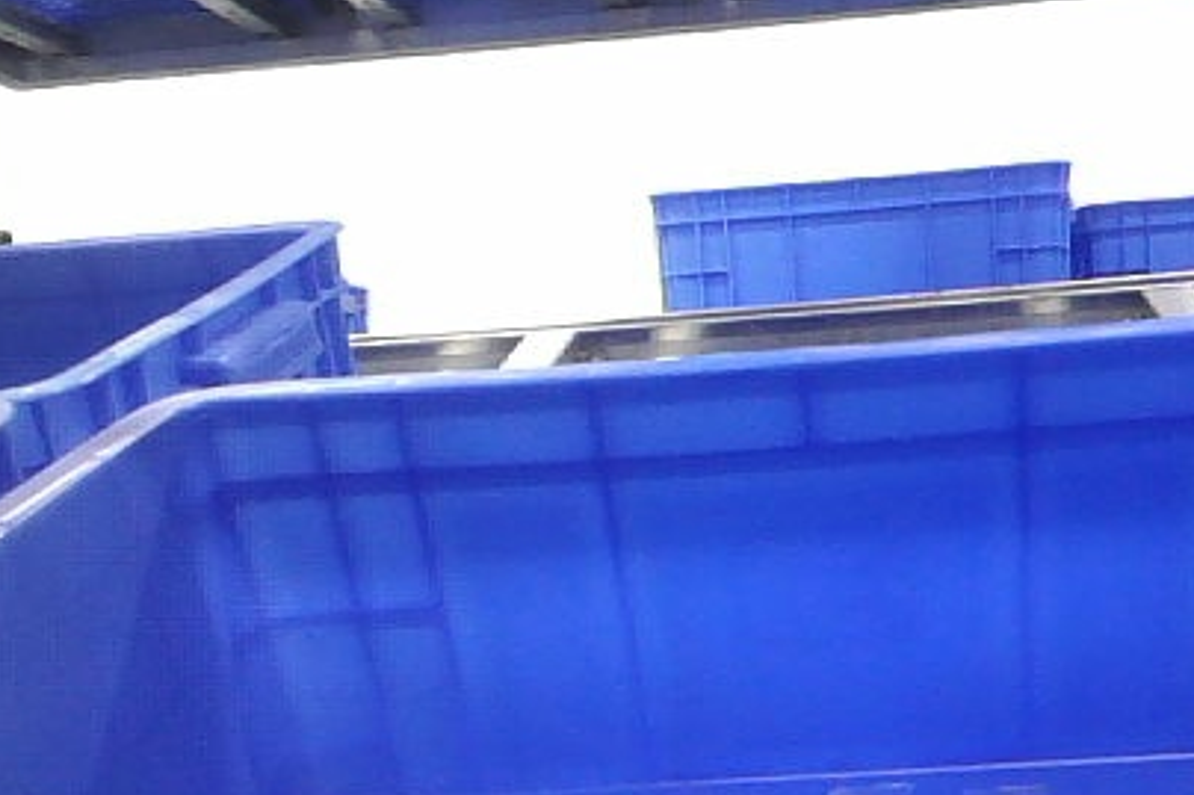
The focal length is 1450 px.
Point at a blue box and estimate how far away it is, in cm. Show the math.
Location: (929, 231)
Opposite edges: (660, 254), (1067, 220)
Size in the image = √((1067 − 660)² + (254 − 220)²) = 408 px
Actual size ≈ 41.6 cm
Depth = focal length × actual size ÷ size in the image = 1450 × 41.6 ÷ 408 = 147.8 cm
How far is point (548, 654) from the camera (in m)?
0.51
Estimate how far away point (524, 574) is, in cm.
49.9
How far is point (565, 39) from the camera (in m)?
2.03
